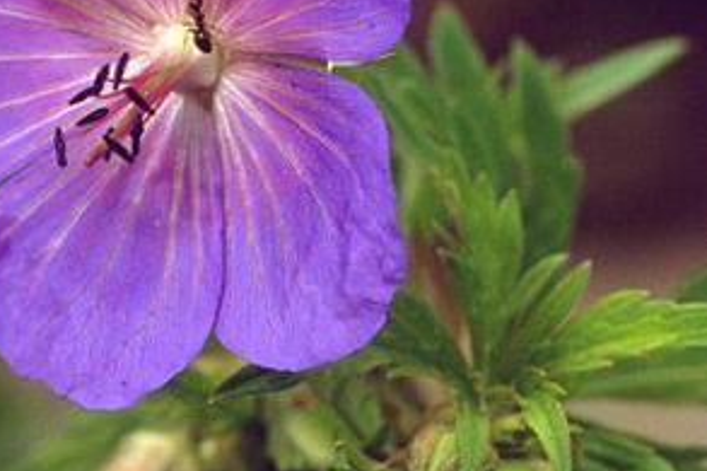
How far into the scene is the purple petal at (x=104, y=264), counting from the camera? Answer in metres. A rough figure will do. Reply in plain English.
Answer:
The purple petal at (x=104, y=264) is at a depth of 0.19 m.
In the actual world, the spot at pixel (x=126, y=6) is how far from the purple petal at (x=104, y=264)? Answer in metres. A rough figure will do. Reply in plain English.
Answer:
As the crow flies, the spot at pixel (x=126, y=6) to the purple petal at (x=104, y=264) is 0.02 m.
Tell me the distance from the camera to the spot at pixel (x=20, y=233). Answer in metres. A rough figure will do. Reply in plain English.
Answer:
The distance between the lens and the spot at pixel (x=20, y=233) is 0.19 m.
